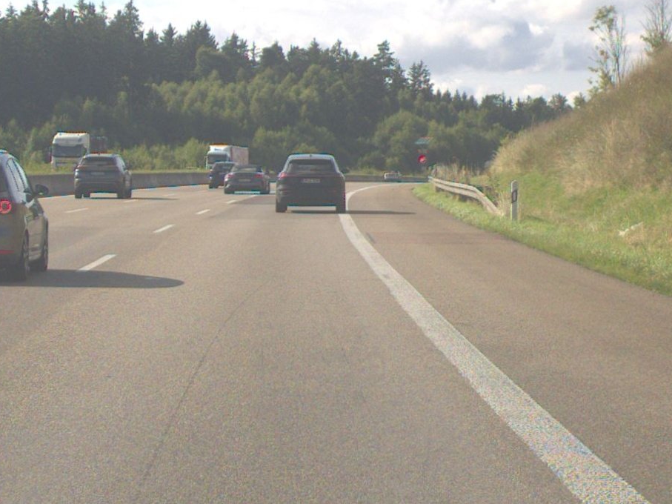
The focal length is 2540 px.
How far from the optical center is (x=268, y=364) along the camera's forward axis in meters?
18.4

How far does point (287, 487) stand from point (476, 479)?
0.96 metres

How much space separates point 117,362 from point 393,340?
2869 millimetres

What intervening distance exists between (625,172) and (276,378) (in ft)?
172

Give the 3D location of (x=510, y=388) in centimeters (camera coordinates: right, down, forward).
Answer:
(114, 89, 1680)

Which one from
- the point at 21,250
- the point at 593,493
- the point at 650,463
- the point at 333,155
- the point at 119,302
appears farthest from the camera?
the point at 333,155

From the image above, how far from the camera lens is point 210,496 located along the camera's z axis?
37.0 feet

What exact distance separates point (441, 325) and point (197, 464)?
10.3 metres

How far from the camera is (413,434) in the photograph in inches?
549

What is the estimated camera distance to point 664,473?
1234cm

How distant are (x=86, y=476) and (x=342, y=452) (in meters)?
1.57

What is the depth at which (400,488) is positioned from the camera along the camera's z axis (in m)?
11.7

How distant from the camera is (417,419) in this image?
47.9 ft

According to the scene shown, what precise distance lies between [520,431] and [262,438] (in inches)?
56.6

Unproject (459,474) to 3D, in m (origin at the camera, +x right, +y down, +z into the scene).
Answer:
(0.59, 1.06, 12.19)

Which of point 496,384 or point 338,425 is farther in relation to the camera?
point 496,384

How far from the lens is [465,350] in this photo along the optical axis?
1979 centimetres

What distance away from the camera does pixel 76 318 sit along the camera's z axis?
23244mm

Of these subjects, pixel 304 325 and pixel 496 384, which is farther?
pixel 304 325

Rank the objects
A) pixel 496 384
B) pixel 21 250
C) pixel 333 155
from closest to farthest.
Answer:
1. pixel 496 384
2. pixel 21 250
3. pixel 333 155

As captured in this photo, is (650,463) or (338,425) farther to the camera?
(338,425)

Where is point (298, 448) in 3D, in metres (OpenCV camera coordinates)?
(-0.20, 1.01, 13.17)

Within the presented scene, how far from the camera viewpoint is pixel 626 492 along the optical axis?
37.9ft
